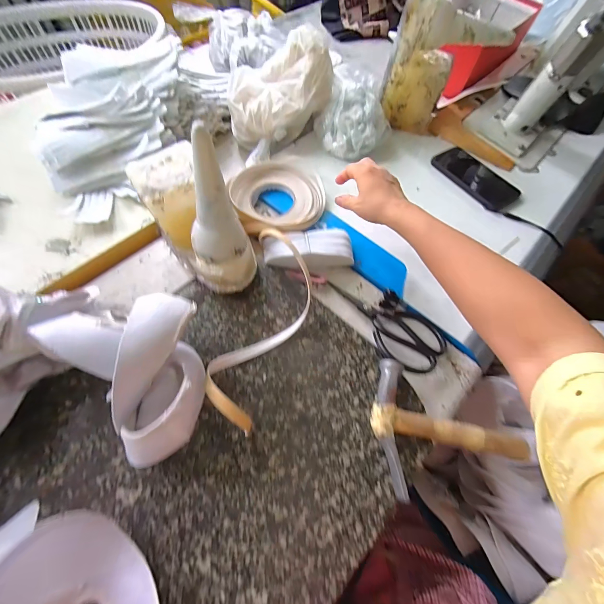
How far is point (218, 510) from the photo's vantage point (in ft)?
0.972

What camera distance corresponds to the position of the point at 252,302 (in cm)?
41.0

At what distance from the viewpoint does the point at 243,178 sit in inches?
19.66

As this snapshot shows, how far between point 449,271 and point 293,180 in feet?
1.092

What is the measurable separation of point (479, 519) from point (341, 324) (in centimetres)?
35.8

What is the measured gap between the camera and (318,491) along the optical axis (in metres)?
0.307

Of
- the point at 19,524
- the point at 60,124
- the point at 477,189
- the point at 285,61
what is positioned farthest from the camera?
the point at 477,189

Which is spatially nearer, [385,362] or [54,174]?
[385,362]

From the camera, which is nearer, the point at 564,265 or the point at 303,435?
the point at 303,435

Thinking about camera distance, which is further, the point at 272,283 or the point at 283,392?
the point at 272,283

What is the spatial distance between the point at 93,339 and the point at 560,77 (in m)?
0.836

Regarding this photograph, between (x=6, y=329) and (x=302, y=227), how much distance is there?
1.277ft

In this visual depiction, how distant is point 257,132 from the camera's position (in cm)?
55.7

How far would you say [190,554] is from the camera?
27.9cm

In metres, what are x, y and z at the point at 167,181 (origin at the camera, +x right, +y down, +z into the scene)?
(-0.172, -0.154, 0.367)

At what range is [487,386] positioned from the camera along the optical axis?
1.318 feet

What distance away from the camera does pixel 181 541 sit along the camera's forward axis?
0.284 m

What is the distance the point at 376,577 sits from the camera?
36.7cm

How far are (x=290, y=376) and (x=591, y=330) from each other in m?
0.289

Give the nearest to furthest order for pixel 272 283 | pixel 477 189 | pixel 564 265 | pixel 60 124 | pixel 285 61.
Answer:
pixel 272 283 → pixel 60 124 → pixel 285 61 → pixel 477 189 → pixel 564 265

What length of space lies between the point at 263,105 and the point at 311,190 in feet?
0.601

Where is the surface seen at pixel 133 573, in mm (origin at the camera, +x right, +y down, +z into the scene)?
(-149, 240, 254)

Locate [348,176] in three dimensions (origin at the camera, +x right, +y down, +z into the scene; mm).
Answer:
(64, -173, 396)
